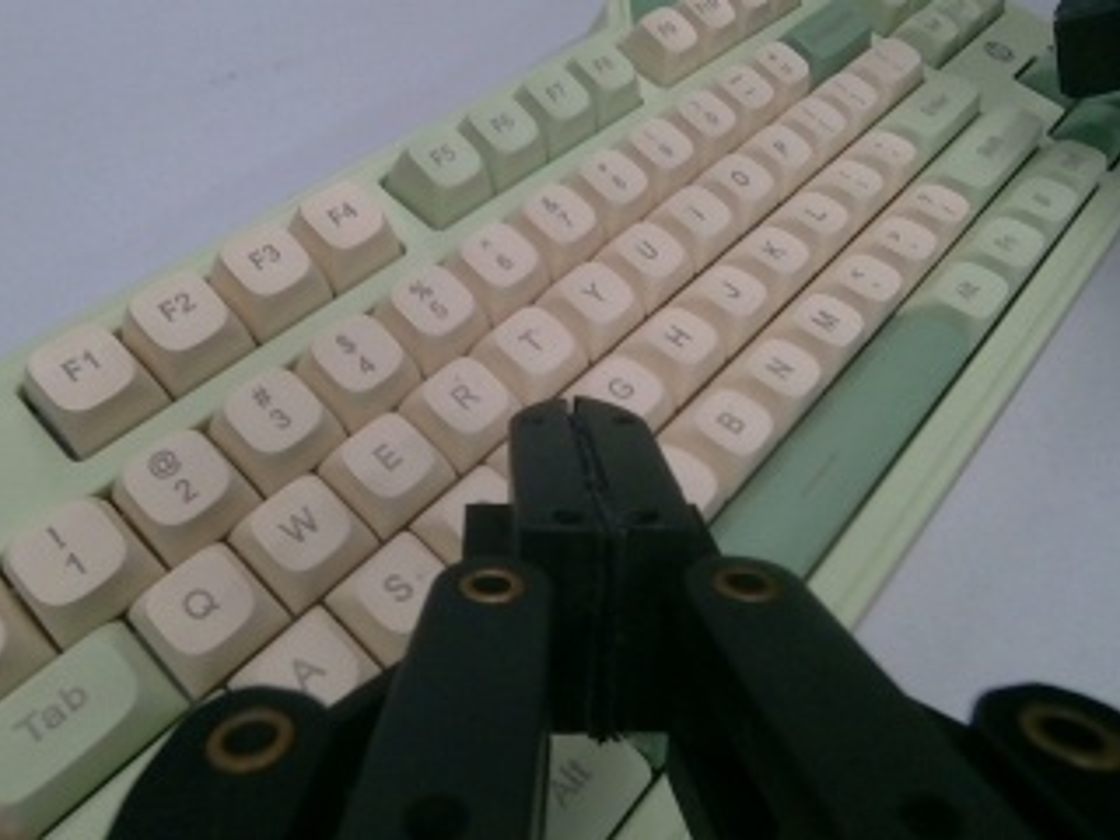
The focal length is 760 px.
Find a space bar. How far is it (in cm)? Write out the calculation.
Position in the image: (782, 523)
Edges: (814, 410), (883, 469)
Size in the image = √((883 - 814)² + (469 - 410)²) = 91 px
Physical size ≈ 1.7 cm
Depth = focal length · physical size / size in the image = 760 · 1.7 / 91 = 14.2 cm
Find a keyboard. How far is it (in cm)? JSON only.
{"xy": [761, 222], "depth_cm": 18.5}
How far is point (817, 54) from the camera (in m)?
0.212
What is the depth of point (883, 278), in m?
0.170
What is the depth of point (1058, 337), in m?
0.205
